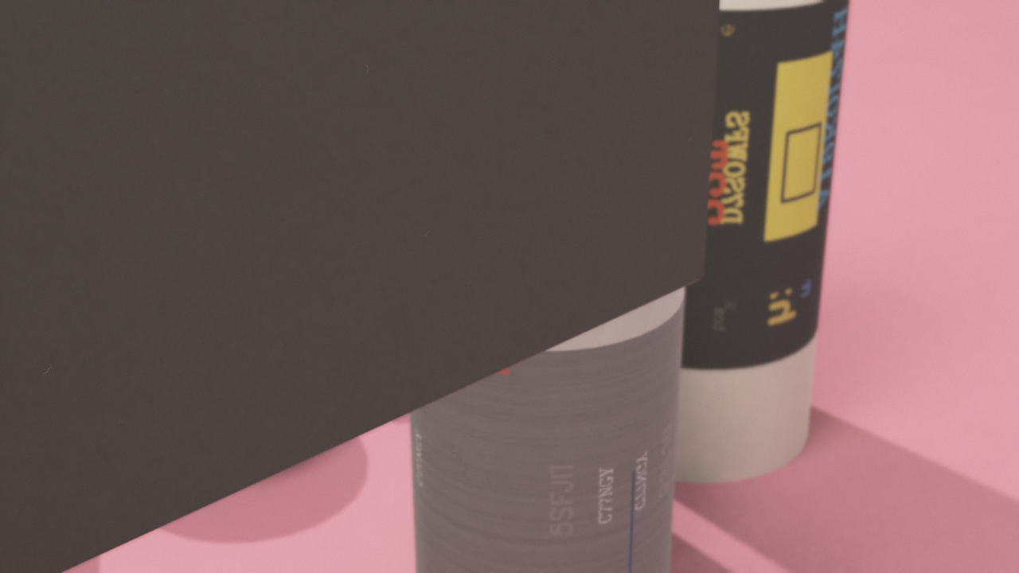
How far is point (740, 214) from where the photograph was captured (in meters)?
0.405

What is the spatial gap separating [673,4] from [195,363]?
0.095 m

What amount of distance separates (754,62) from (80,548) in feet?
0.855

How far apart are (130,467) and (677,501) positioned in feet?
0.917

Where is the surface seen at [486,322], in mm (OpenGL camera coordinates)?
(-3, -5, -214)

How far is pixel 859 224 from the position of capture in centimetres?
63.3

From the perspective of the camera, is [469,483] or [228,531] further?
[228,531]

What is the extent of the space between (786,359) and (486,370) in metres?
0.234

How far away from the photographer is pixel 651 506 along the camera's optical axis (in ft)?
1.004

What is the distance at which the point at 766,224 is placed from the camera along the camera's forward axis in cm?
40.9

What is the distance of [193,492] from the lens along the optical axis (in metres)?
0.184

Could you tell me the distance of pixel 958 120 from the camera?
2.502 feet

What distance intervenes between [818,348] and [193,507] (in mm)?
374

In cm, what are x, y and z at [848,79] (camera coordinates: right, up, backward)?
(19.9, 12.2, -83.2)

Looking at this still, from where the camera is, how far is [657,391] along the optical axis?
29.4 centimetres

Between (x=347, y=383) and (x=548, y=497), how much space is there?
10.4cm

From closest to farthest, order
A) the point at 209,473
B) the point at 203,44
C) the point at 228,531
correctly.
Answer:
1. the point at 203,44
2. the point at 209,473
3. the point at 228,531

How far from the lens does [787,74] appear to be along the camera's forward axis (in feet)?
1.282

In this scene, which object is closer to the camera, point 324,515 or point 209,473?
point 209,473

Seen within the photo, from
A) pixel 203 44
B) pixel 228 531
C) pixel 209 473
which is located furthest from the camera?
pixel 228 531

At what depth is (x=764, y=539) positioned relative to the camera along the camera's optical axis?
1.365ft

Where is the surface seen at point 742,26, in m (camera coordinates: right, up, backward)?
(0.063, 0.070, -0.382)

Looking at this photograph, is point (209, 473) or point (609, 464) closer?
point (209, 473)
